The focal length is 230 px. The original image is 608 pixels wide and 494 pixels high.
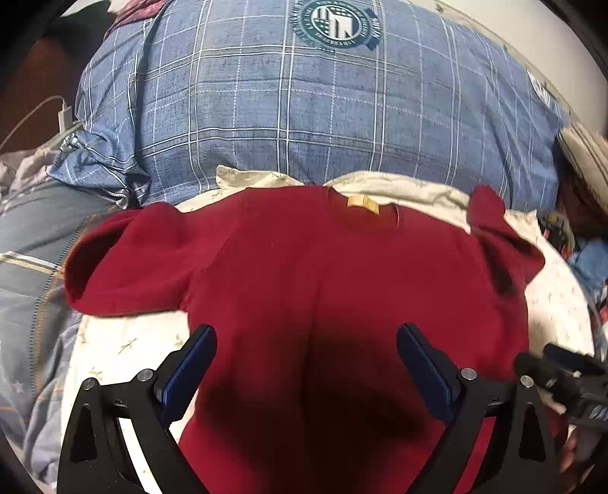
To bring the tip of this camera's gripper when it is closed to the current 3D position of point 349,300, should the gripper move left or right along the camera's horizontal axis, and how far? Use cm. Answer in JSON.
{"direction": "right", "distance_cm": 3.8}

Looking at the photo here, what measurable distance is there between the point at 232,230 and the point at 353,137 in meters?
0.239

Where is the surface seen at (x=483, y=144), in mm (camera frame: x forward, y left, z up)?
(330, -354, 231)

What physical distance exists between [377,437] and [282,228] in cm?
21.7

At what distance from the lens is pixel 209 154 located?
0.323 metres

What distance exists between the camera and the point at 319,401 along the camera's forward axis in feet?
0.460

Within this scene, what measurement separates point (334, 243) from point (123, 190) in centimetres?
35.1

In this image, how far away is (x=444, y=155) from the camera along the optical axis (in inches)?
13.73

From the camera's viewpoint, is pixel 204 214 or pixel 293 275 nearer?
pixel 293 275

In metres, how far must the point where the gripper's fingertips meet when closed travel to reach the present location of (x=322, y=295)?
0.074

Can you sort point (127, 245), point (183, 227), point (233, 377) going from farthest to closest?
point (183, 227), point (127, 245), point (233, 377)

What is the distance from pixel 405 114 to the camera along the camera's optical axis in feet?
1.049

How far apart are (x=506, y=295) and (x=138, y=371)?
1.305 feet

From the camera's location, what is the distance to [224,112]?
30.0 cm

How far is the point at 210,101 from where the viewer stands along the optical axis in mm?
289

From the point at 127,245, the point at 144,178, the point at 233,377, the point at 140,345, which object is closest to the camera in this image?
the point at 233,377

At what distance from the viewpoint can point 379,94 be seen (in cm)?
30.7

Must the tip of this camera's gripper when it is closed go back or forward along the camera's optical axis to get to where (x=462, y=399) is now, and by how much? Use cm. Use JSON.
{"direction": "back", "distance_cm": 7.6}

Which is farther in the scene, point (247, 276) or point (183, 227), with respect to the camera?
point (183, 227)

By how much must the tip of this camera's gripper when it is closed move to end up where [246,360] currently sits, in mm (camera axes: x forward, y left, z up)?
(16, 41, -34)

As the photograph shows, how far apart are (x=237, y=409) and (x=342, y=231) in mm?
216

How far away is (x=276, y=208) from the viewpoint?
0.925 ft

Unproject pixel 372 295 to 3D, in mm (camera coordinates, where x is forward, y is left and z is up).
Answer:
(211, -61, -33)

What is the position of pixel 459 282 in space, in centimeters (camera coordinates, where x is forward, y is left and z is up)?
(23.0, -17.7, -2.7)

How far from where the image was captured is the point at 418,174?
366mm

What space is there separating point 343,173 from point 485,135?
1.049ft
